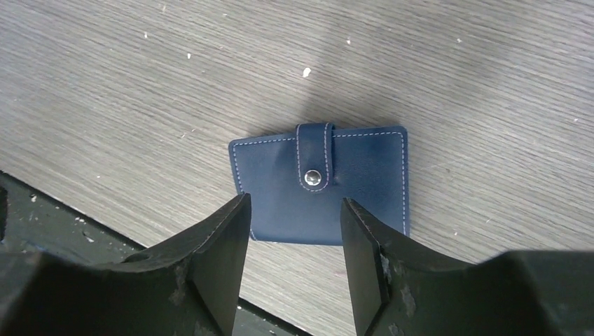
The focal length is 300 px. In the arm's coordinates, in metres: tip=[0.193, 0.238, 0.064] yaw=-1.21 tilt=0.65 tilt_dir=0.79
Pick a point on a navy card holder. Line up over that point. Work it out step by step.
Navy card holder: pixel (318, 164)
Spot straight below the gripper: (309, 183)
Offset right in the picture ≈ 0.006 m
Offset up in the picture ≈ 0.012 m
Picture right, in the arm's axes = (cos(yaw), sin(yaw)) = (cos(-1.21), sin(-1.21)) = (0.353, -0.936)
Picture up, in the arm's axes = (-sin(yaw), cos(yaw)) = (0.936, 0.353)
Move = offset right · picture right + offset up · picture up = 0.006 · (0.353, -0.936) + 0.012 · (0.936, 0.353) = (0.013, -0.001) m
Target = tip + move = (0.193, 0.238) + (0.013, -0.001) = (0.206, 0.237) m
Distance to move = √(0.013² + (-0.001)²) = 0.013 m
Lined up to begin with (within 0.02 m)? 0.013 < 0.02, so yes
